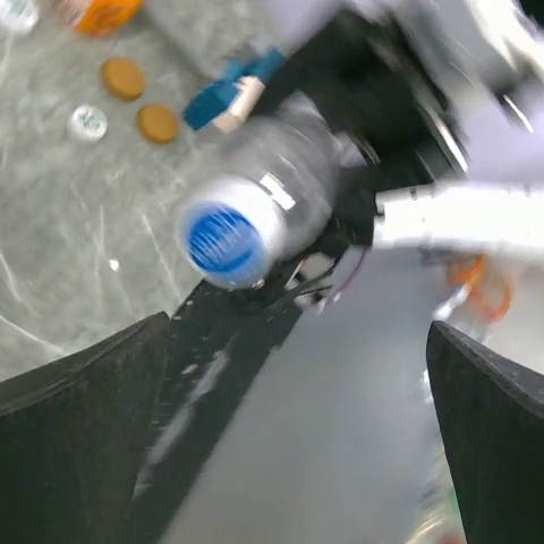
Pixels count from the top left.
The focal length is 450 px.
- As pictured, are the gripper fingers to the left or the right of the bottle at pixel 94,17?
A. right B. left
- A. right
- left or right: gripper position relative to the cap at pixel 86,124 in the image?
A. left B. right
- B. right
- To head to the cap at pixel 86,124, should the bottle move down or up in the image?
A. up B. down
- B. down
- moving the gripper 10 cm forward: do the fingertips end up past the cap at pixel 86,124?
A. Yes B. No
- B. No
